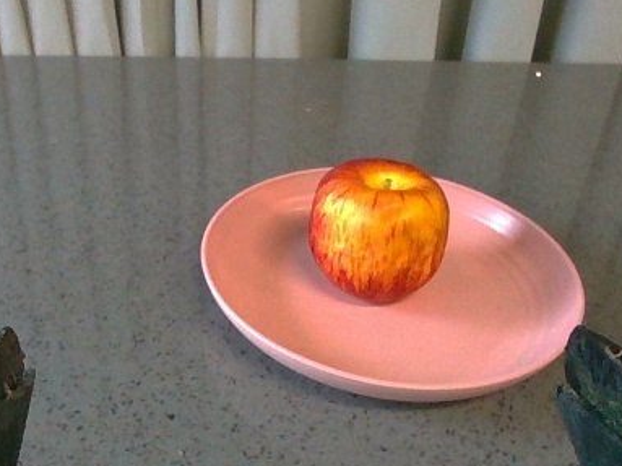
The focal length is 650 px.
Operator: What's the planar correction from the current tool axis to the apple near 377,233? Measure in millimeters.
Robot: Right by 65mm and down by 99mm
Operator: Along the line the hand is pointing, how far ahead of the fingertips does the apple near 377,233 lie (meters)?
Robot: 0.183m
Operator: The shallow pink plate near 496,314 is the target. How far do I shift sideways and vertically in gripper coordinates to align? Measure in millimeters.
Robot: Right by 131mm and down by 147mm
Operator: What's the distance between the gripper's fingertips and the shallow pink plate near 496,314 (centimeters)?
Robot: 26.7cm
